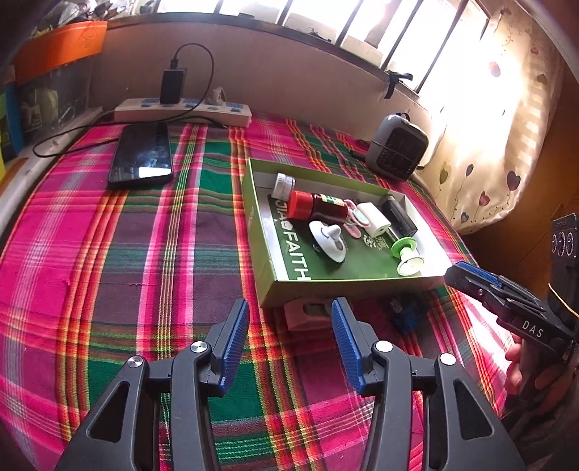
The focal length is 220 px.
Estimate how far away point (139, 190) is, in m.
0.181
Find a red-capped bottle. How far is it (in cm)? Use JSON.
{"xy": [318, 207], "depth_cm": 20.8}
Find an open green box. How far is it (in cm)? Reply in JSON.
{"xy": [326, 290], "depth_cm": 14.8}
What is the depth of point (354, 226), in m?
0.252
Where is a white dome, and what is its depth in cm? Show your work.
Pixel: (328, 237)
Edges: (321, 222), (341, 262)
Size in pixels = sqrt((341 - 321)**2 + (262 - 222)**2) = 45 px
Physical size ~ 4.0 cm
Distance = focal length * physical size / size in pixels = 220 * 4.0 / 45 = 19.6 cm
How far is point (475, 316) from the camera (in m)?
0.242
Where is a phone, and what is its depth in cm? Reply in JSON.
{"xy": [143, 156], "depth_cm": 20.3}
